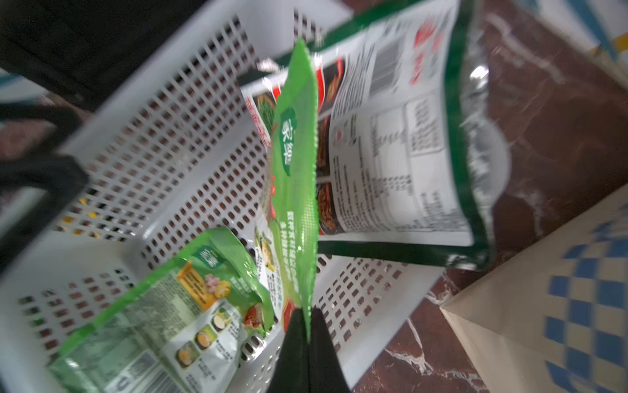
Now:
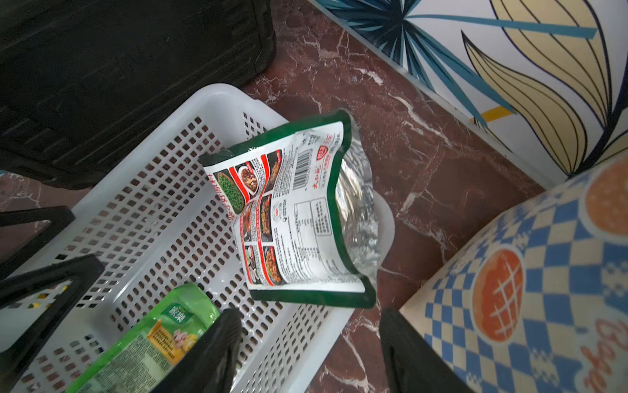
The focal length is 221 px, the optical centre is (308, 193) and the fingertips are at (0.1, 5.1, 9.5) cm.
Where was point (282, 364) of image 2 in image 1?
[333, 327]
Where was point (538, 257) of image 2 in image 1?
out of view
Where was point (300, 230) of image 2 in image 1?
[379, 153]
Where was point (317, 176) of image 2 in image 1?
[419, 65]
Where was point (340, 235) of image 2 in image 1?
[462, 148]
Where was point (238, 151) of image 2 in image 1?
[289, 62]
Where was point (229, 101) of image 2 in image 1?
out of view
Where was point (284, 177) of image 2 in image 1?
[351, 87]
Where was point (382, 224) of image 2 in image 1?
[493, 160]
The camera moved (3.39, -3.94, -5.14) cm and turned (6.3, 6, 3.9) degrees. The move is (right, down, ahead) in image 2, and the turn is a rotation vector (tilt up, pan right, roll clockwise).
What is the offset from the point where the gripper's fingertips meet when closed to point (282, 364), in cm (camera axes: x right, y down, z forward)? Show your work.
Same point in image 1: (333, 327)
Lens distortion: small
With the camera's turn undone = (333, 327) rotated by (-6.3, -6, -3.9) degrees = (321, 360)
Disparity in x = 321 − 282 = 39 px
Pixels from centre = 321 − 308 = 13 px
Depth = (focal length × move right − pixels from centre × move ahead) / disparity = (221 × 3.39 − 13 × (-5.14)) / 39 = (749.19 − (-66.82)) / 39 = 816.01 / 39 = 20.9 cm
Right of the camera ≈ -2.4 cm
Down from the camera ≈ 15.2 cm
Offset = (right, down, depth) − fingertips = (-2.4, 15.2, 20.9) − (0.1, 5.1, 9.5) = (-2.5, 10.1, 11.4) cm
If I closed now, would that point be between the fingertips? no
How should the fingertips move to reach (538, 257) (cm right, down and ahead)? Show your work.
Same point in image 1: out of view, so can't triangulate
Estimated depth ≈ 11.6 cm
Right of the camera ≈ 12.2 cm
Down from the camera ≈ 3.2 cm
Offset = (right, down, depth) − fingertips = (12.2, 3.2, 11.6) − (0.1, 5.1, 9.5) = (12.1, -1.9, 2.1) cm
If I closed now, would that point be between the fingertips? no
